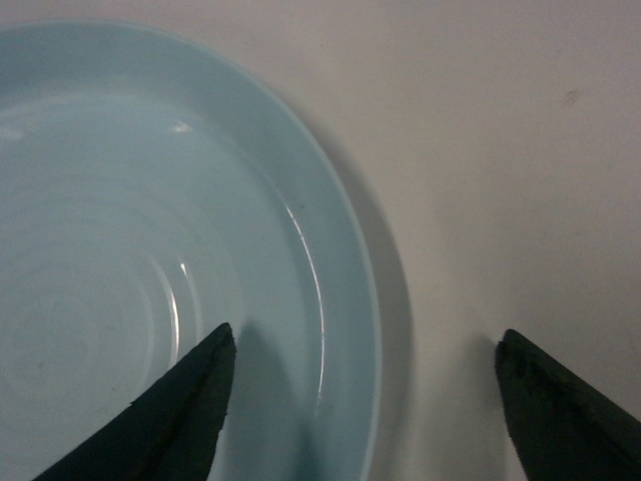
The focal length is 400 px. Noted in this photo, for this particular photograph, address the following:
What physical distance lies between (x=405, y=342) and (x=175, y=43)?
0.11 meters

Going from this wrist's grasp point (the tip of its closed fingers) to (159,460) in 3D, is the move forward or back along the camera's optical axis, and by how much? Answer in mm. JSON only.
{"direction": "back", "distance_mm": 36}

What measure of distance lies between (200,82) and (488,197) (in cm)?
9.0

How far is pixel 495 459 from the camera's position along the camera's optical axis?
0.320 ft

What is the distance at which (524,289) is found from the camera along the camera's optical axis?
0.350 feet

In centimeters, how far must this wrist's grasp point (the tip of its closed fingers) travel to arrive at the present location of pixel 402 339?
1.2

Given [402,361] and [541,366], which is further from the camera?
[402,361]

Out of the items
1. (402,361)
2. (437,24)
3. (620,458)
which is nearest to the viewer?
(620,458)

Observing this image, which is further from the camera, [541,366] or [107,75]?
[107,75]

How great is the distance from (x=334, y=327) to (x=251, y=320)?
22 mm

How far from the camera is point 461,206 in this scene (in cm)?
11.3

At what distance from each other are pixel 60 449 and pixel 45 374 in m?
0.02

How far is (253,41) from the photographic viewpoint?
0.12 metres

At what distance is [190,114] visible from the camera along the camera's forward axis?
0.12 meters

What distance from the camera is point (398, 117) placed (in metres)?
0.12

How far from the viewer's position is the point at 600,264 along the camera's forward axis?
10.7cm

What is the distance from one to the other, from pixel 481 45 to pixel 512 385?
0.10 m

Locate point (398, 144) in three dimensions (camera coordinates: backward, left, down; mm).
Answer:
(-118, -21, -31)

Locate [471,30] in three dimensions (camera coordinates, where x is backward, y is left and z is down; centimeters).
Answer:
(-12.4, -4.5, -6.8)

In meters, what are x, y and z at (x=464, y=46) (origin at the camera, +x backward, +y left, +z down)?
(-0.123, -0.043, -0.063)

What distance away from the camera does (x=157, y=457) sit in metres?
0.07

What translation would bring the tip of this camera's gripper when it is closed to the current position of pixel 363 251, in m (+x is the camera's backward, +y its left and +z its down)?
(-0.007, -0.001, -0.022)

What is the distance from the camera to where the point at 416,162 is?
0.382 feet

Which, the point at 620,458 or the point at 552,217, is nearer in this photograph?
the point at 620,458

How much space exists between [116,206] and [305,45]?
75mm

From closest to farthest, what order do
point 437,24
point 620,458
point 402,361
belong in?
point 620,458 < point 402,361 < point 437,24

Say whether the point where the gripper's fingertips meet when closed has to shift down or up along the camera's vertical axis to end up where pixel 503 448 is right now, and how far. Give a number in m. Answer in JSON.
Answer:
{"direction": "down", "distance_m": 0.026}
